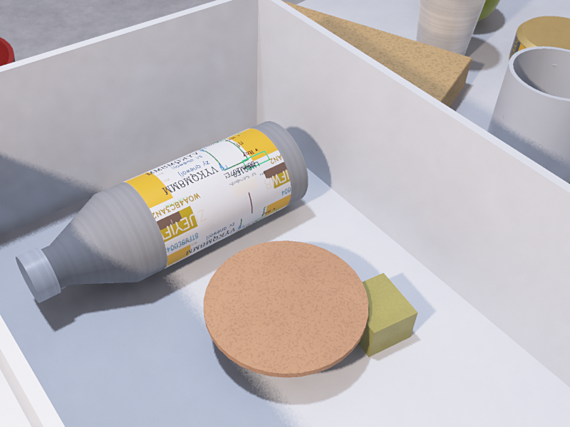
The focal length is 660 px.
**Question:** Of the two, the bottle at 171,212 and the mug at 536,110, which is closest to the camera?
**Answer:** bottle

**Question:** At what distance from the camera does the coaster at 286,309 appear? In inches, please.
**Answer:** 14.8

**Question:** is the block at 385,316 further away than 33 inches from cam
**Answer:** No.

**Question:** What is the depth value of the spot at pixel 390,67? In inches, please.
**Answer:** 22.3

**Question:** Give me the range from the camera to the spot at pixel 67,218. In inches, please.
**Answer:** 18.1

